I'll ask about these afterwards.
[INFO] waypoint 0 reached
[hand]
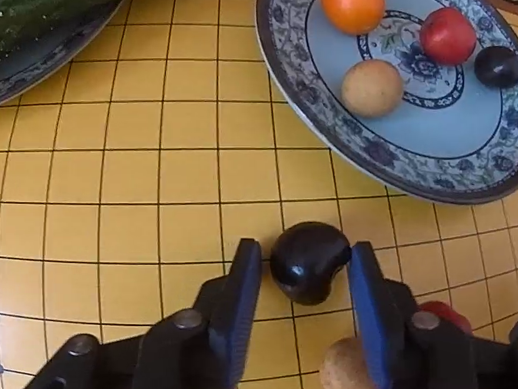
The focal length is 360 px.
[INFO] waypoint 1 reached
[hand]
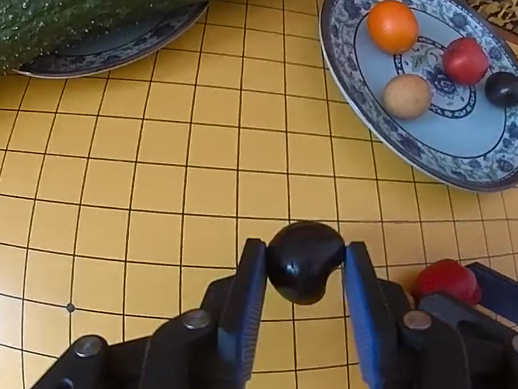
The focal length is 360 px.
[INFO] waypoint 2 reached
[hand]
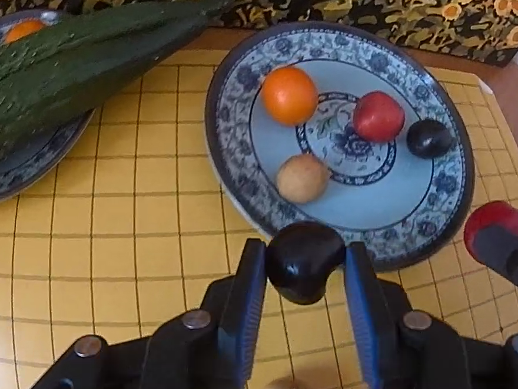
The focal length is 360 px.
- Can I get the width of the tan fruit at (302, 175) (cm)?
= 2.5
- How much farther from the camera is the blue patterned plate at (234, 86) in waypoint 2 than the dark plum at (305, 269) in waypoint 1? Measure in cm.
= 10.2
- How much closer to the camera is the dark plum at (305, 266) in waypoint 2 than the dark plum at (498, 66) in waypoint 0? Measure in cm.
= 6.6
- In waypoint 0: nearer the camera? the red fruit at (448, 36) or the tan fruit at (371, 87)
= tan fruit
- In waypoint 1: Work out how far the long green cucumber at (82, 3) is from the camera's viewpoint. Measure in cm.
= 12.4
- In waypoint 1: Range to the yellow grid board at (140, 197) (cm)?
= 14.5
